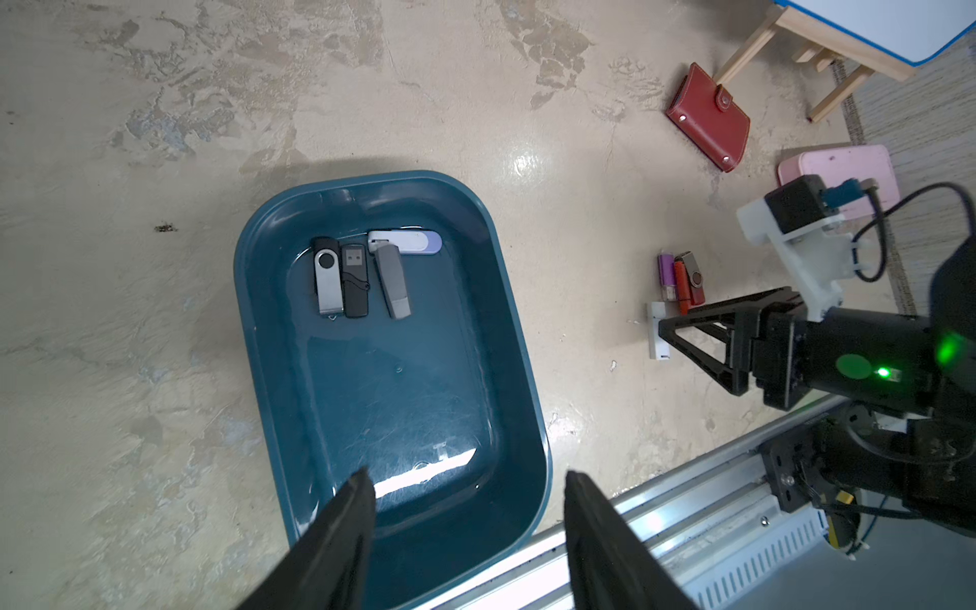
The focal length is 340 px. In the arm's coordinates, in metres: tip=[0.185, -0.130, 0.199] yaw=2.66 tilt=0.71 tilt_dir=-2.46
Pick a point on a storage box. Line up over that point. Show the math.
Storage box: pixel (395, 379)
Where the gripper would land: (399, 407)
Error right in the image ≈ -0.005 m
Error up in the image ≈ 0.020 m
Image right, in the arm's axes = (cos(yaw), sin(yaw)) = (cos(2.66), sin(2.66)) = (-0.886, 0.463)
Image up, in the arm's axes = (-sin(yaw), cos(yaw)) = (-0.463, -0.886)
Move = error right × image right + error up × image up = -0.005 × (-0.886, 0.463) + 0.020 × (-0.463, -0.886) = (-0.005, -0.020) m
Target = tip + move = (0.185, -0.130) + (-0.005, -0.020) = (0.180, -0.150) m
Length of the move = √((-0.005)² + (-0.020)²) = 0.021 m
Lined up before the move (within 0.02 m)? 0.021 ≥ 0.02, so no
